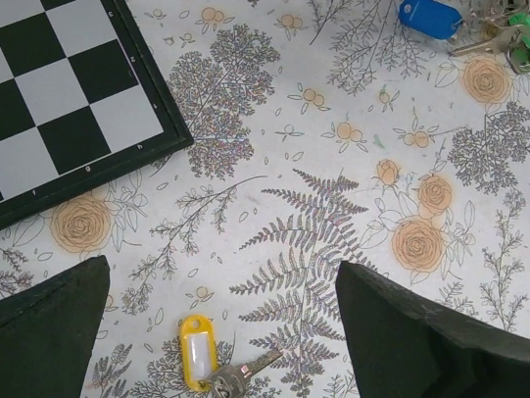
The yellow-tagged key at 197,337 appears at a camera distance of 273 mm.
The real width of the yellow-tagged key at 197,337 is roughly 22 mm.
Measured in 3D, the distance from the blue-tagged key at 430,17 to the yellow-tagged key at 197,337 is 288 mm.
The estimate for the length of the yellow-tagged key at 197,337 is 47 mm.
